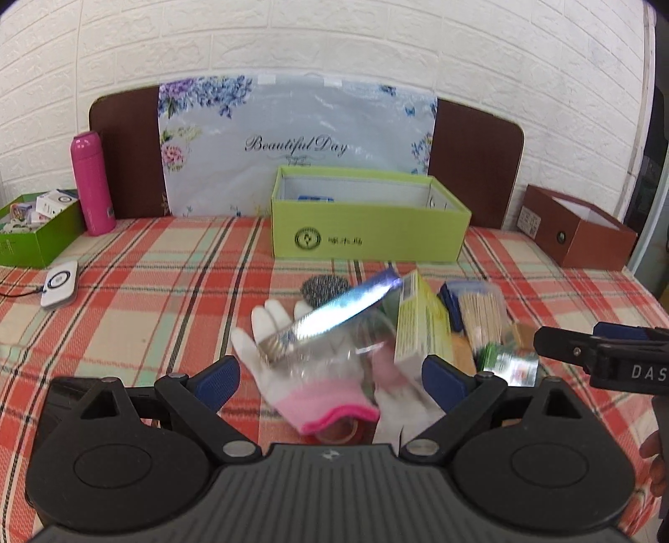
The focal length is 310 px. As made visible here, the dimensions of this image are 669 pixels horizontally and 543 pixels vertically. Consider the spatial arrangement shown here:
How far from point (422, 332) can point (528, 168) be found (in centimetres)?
57.9

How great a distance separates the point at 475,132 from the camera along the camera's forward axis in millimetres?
495

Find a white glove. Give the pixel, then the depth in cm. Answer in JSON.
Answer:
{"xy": [293, 376], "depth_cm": 27.8}

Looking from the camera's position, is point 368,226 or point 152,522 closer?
point 152,522

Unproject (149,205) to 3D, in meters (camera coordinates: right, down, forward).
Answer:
(-0.353, -0.150, 0.522)

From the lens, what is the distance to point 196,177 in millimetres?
501

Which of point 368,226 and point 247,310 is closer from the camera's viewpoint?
point 247,310

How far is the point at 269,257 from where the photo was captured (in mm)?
430

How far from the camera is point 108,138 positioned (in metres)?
0.432

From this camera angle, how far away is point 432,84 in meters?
0.461

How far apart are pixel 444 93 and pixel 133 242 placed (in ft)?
2.001

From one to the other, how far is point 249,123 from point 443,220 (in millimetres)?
346

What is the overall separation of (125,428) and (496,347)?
295 mm

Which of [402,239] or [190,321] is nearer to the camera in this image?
[190,321]

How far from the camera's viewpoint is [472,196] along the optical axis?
570 mm

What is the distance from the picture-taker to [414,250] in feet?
1.445

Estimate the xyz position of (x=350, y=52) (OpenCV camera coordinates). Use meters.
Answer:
(0.034, -0.392, 0.421)

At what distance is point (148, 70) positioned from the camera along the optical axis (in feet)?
1.278
